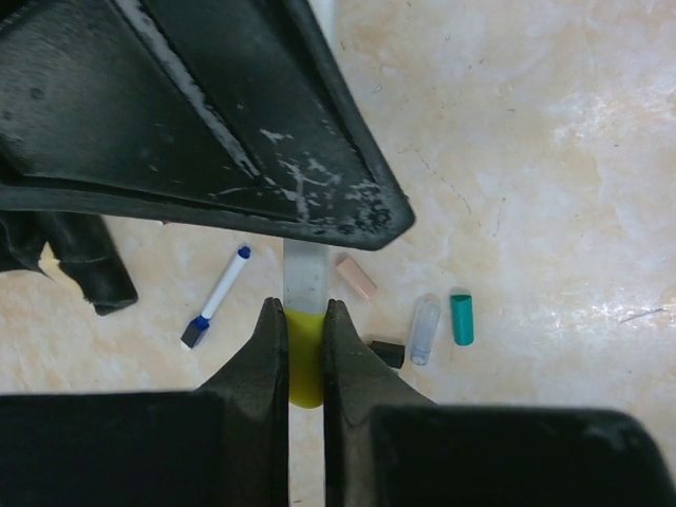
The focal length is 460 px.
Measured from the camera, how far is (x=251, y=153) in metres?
0.09

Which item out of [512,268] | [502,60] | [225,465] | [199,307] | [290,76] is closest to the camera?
[225,465]

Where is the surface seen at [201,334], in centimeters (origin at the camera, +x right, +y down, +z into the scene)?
(-11.0, 6.5, 35.9)

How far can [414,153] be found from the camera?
0.27 m

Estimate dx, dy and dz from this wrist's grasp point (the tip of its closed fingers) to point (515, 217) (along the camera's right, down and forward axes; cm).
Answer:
(11.0, -4.0, 11.6)

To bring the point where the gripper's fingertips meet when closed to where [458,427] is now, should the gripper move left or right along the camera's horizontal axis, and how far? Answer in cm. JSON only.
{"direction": "right", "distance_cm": 1.8}

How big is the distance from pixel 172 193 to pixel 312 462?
338mm

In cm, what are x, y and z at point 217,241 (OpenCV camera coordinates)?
(-9.2, -0.9, 34.0)

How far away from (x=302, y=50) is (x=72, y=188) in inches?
1.86

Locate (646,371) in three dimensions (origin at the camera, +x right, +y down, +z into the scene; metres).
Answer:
(0.173, 0.066, 0.265)

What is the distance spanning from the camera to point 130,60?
0.245 ft

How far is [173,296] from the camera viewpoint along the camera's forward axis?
372mm

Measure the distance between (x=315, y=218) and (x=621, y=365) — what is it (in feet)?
0.82

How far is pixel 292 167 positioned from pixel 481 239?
20.7 centimetres

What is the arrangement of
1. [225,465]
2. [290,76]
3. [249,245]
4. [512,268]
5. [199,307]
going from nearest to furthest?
[225,465]
[290,76]
[512,268]
[249,245]
[199,307]

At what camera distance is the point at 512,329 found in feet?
0.93

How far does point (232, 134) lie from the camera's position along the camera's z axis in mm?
85

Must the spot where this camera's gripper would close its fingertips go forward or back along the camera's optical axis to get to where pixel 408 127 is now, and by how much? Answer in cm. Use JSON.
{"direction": "forward", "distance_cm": 12.2}

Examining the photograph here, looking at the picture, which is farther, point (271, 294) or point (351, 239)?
point (271, 294)

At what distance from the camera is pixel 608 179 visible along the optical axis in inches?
9.63

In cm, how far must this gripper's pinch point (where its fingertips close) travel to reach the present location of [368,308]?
16.8

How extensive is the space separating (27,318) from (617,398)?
1.694ft

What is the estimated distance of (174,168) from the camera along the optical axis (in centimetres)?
8.4

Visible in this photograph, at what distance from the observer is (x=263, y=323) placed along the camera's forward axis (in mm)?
114

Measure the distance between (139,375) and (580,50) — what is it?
1.362 feet

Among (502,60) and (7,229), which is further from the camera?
(7,229)
